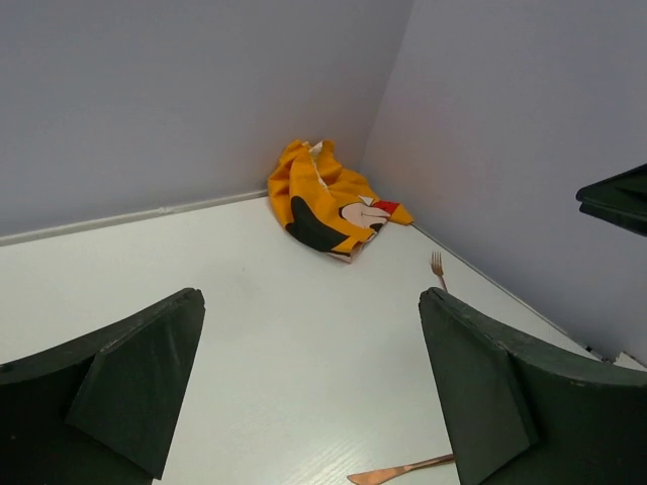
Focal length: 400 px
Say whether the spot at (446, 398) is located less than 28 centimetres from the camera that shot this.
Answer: yes
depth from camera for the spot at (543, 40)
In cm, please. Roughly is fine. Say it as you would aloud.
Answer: seventy-one centimetres
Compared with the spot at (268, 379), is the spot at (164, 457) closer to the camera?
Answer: yes
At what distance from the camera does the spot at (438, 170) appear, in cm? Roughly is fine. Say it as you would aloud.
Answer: ninety-three centimetres
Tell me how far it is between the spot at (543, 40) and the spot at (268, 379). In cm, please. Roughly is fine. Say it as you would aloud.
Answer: seventy-five centimetres
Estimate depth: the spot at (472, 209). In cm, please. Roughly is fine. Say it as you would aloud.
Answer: eighty-nine centimetres
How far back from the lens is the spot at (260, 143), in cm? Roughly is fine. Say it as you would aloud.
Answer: eighty-four centimetres
